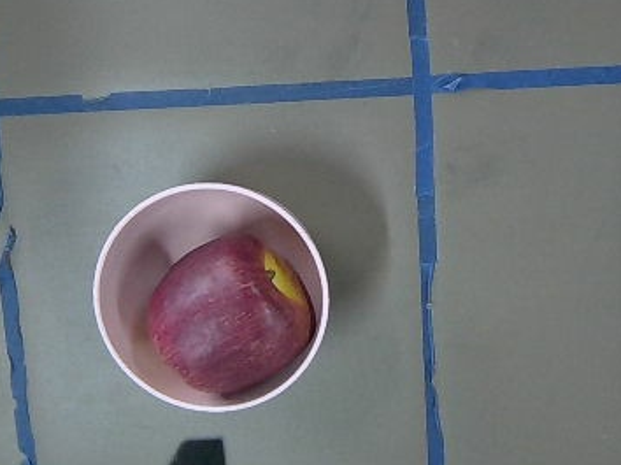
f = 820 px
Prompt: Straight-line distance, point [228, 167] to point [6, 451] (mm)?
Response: Roughly 222 mm.

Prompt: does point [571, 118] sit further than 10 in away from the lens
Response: yes

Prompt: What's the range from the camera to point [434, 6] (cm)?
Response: The depth is 43.1 cm.

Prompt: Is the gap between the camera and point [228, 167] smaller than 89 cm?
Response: yes

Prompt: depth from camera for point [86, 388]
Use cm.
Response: 51.0 cm or so.

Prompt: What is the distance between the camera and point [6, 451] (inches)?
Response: The camera is 20.7 in from point [6, 451].

